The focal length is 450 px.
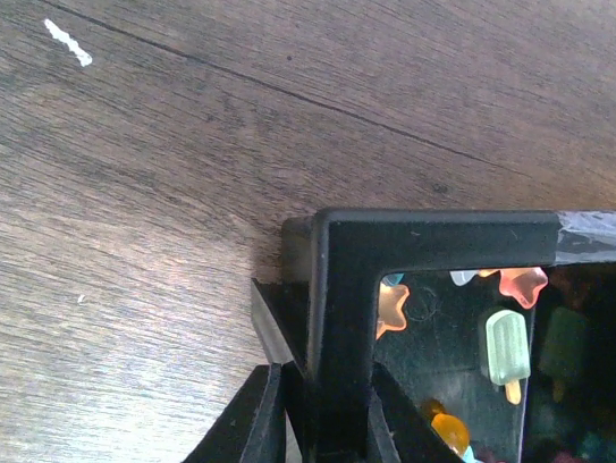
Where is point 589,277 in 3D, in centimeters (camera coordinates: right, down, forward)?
(10.1, 1.7, 15.7)

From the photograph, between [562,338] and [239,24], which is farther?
[562,338]

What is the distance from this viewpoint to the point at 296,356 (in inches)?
3.40

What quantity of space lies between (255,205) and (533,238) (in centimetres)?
8.6

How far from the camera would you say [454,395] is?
160 mm

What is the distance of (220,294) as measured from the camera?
14.3 centimetres

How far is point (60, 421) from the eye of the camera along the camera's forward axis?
0.446 feet

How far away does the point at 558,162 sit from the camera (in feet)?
0.55

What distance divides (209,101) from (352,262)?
0.09 m

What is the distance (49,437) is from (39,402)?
12 mm

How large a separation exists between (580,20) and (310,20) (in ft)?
0.34

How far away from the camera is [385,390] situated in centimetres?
7.6

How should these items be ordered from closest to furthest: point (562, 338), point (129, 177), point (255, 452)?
point (255, 452) < point (129, 177) < point (562, 338)

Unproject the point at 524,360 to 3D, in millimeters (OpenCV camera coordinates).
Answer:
(81, 48, 163)

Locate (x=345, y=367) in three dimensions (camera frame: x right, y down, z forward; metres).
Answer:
(0.006, 0.021, 0.070)

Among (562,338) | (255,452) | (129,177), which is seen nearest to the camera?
(255,452)

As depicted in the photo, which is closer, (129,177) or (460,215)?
(460,215)

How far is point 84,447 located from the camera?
0.14 metres

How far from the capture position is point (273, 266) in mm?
146

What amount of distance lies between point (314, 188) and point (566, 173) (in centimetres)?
10.2

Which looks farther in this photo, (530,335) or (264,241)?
(530,335)

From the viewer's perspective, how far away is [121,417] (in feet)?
0.46
